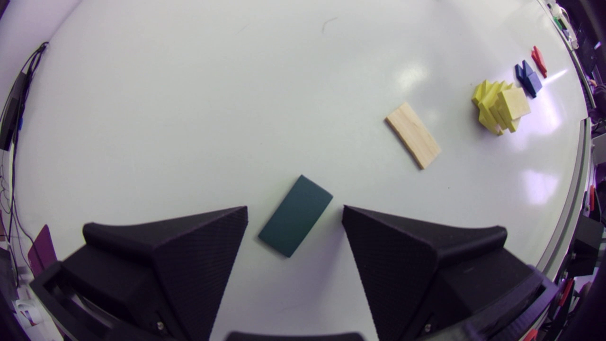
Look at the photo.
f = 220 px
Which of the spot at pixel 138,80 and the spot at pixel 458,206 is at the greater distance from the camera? The spot at pixel 138,80 is further away.
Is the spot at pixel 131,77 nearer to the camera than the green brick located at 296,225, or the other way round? The green brick located at 296,225, by the look of it.
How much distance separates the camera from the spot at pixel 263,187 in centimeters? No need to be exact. The camera is 12 cm from the spot at pixel 263,187.
